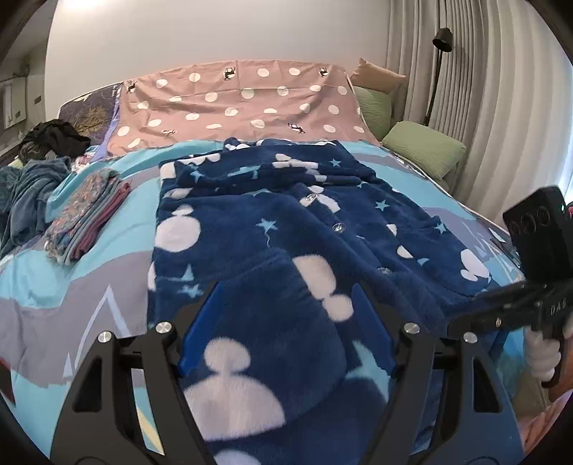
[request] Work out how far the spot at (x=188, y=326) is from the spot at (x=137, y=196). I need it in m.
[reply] I get 0.400 meters.
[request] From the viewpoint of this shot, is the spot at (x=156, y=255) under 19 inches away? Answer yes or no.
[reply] Yes
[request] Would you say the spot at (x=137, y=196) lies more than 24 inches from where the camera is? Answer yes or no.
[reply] No
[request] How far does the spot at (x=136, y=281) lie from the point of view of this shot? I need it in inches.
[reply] Around 7.5 inches.
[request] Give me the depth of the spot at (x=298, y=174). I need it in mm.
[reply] Maybe 353 millimeters.
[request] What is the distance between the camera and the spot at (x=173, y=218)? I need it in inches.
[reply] 10.0 inches from the camera.
